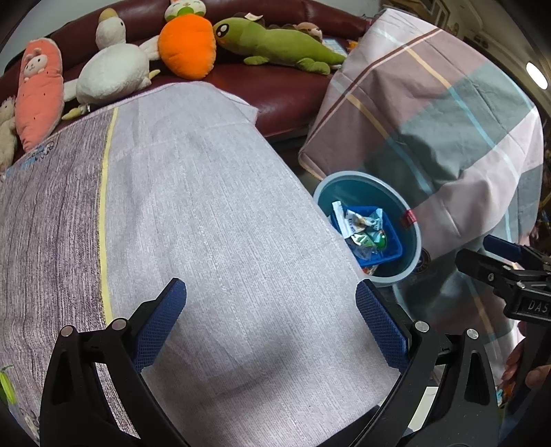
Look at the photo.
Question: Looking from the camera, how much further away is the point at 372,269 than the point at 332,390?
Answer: 0.262 metres

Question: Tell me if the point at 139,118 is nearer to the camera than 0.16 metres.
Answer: no

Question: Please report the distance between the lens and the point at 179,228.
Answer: 0.219 metres

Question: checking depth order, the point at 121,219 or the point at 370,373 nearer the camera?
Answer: the point at 370,373

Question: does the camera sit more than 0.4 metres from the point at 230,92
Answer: yes

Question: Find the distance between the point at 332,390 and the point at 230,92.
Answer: 0.745 metres

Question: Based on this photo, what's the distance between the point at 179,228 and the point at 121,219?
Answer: 0.083 metres

